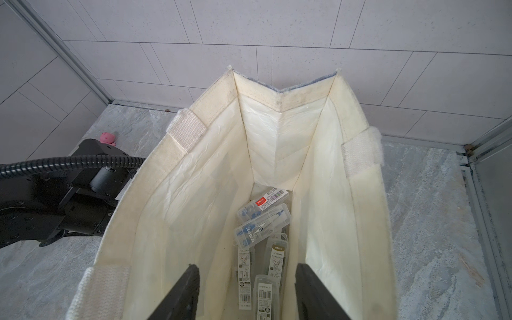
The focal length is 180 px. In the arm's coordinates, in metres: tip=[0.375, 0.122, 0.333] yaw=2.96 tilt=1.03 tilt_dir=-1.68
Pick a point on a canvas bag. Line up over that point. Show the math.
Canvas bag: at (294, 139)
Spot straight below the gripper: (267, 285)
Error right in the picture ≈ 0.056 m
Error up in the picture ≈ 0.177 m
Picture right, in the arm's axes = (cos(yaw), sin(yaw)) = (cos(2.96), sin(2.96)) = (-0.984, 0.181)
Picture up, in the arm's axes = (-sin(yaw), cos(yaw)) = (-0.181, -0.984)
Move = error right × picture right + error up × picture up = 0.056 × (-0.984, 0.181) + 0.177 × (-0.181, -0.984) = (-0.087, -0.164) m
New position = tip + move = (0.375, 0.122) + (-0.087, -0.164) = (0.288, -0.042) m
Length of the move = √((-0.087)² + (-0.164)²) = 0.186 m
Lined up already (within 0.02 m)? 0.186 ≥ 0.02, so no
